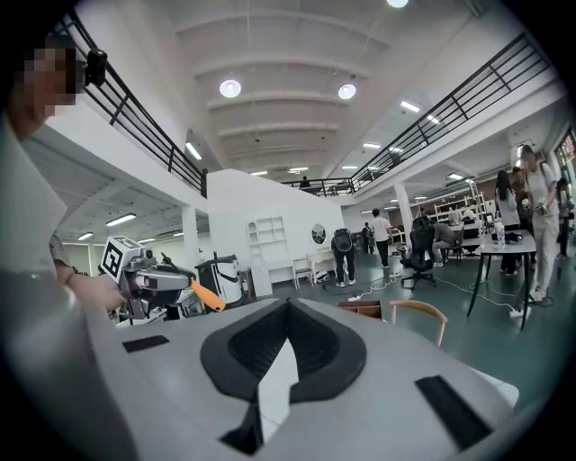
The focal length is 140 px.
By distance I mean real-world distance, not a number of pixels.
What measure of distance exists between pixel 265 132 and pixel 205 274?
5.968 meters

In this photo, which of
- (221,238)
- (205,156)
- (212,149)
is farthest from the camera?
(205,156)

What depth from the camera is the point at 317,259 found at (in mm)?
3390

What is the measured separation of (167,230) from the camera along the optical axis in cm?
454.5

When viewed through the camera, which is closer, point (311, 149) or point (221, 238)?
point (221, 238)

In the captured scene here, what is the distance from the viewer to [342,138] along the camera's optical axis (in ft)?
17.767

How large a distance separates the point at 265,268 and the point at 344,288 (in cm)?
177.9

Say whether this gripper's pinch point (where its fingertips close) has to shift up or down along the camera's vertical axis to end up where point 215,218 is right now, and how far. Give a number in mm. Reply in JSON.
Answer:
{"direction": "up", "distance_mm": 428}

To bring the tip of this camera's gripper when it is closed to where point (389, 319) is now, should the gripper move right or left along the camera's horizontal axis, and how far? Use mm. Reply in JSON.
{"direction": "right", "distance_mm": 1244}

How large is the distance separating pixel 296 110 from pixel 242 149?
10.173ft

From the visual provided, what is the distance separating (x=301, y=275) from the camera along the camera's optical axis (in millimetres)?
3503

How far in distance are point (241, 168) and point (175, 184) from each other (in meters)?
5.863

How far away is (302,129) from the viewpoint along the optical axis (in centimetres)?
524.0

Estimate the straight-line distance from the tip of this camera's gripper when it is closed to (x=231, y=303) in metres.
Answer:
2.603

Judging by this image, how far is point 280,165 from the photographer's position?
756.5cm

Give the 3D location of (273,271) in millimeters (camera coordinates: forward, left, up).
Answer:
(3525, 432, -1051)

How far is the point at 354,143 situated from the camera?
488.2 centimetres

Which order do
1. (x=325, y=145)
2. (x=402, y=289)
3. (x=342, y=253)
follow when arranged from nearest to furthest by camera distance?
(x=402, y=289) < (x=342, y=253) < (x=325, y=145)

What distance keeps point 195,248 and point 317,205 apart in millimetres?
3293

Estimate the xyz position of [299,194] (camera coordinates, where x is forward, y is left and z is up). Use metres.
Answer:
(3.775, -0.280, 1.055)

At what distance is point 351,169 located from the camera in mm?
8205

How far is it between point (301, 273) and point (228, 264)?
72.78 inches

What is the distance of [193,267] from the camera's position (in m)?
2.451

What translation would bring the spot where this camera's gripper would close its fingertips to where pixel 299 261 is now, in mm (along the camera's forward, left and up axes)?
(3412, -266, -724)

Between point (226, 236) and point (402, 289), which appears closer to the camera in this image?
point (402, 289)

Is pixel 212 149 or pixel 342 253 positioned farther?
pixel 212 149

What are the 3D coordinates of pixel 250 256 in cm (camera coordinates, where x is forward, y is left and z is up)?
(340.8, 100.1, -62.4)
